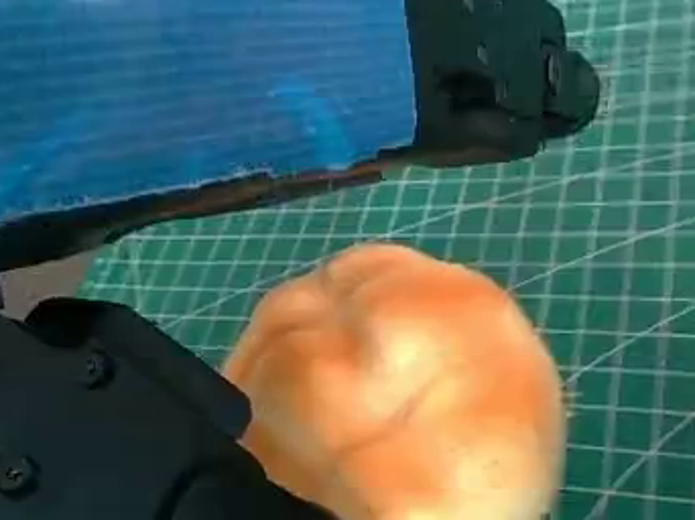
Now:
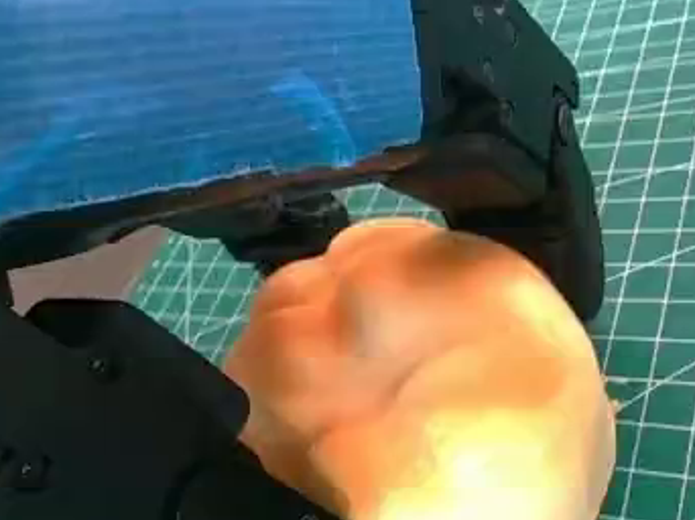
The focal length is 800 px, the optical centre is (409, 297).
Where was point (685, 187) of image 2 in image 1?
[597, 194]
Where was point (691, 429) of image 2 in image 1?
[611, 408]
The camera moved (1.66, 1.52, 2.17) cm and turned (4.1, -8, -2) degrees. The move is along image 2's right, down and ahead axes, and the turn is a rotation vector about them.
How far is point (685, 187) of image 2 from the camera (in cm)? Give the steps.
In image 1: (597, 194)
Lens distortion: small
With the camera's turn undone = (597, 194) rotated by (-4.1, 8, 2) degrees = (721, 257)
Shift in y = 257 - 187 = 70 px
Pixels from centre = 257 - 297 = -40 px
Depth = (focal length · move down - pixels from centre · move ahead) / shift = (800 · 1.52 - (-40) · 2.17) / 70 = (1216 - (-86.8)) / 70 = 1302.8 / 70 = 18.6 cm
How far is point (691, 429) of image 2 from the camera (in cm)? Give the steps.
In image 1: (611, 408)
Lens distortion: small
With the camera's turn undone = (611, 408) rotated by (-4.1, 8, 2) degrees = (733, 483)
Shift in y = 483 - 429 = 54 px
Pixels from centre = 483 - 297 = 186 px
Depth = (focal length · move down - pixels from centre · move ahead) / shift = (800 · 1.52 - 186 · 2.17) / 54 = (1216 - 403.62) / 54 = 812.38 / 54 = 15.0 cm
